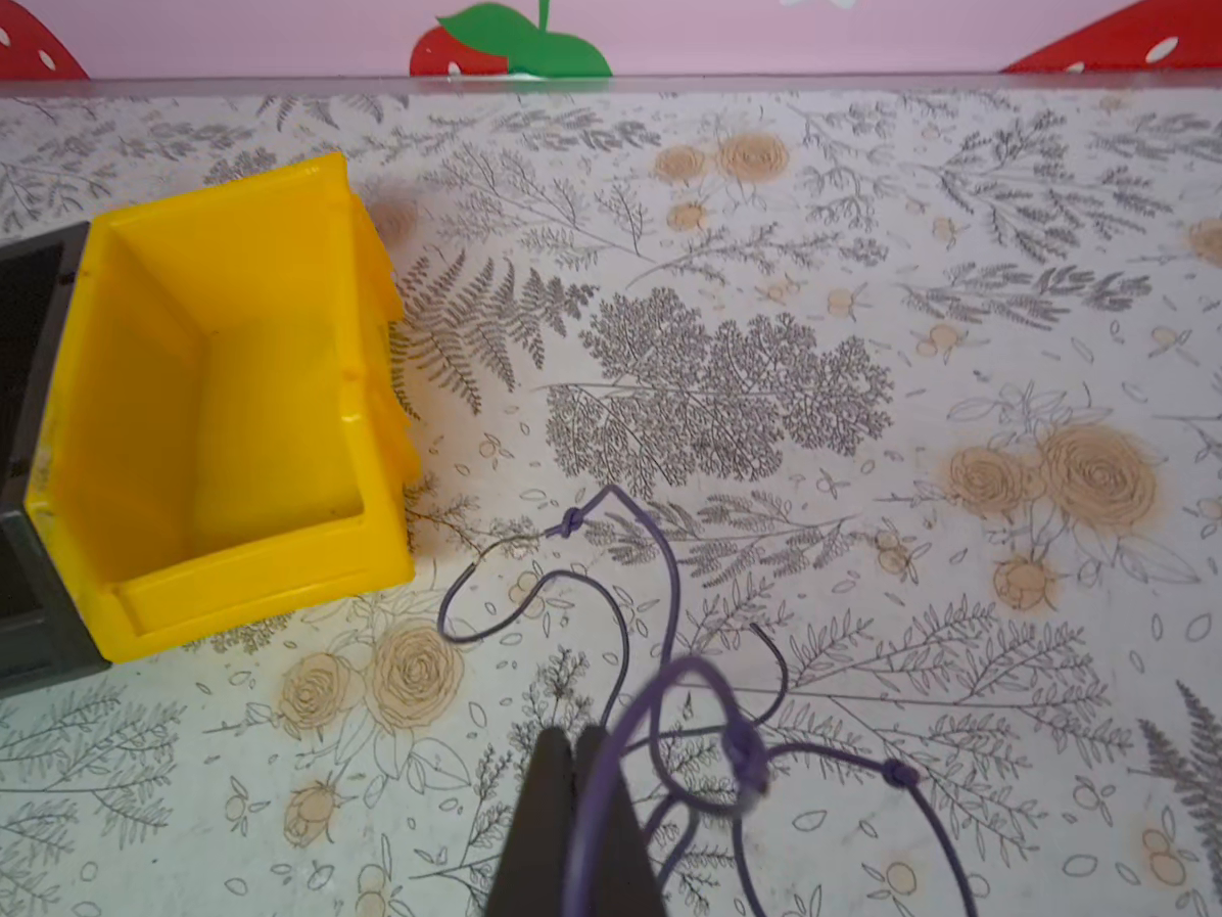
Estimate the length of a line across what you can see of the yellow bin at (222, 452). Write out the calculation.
Physical span ~ 18.5 cm
Edges: (160, 201), (268, 616)
Apparent span = sqrt((268 - 160)**2 + (616 - 201)**2) = 429 px
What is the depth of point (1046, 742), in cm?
22.9
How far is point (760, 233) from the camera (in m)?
0.361
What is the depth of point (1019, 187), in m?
0.352
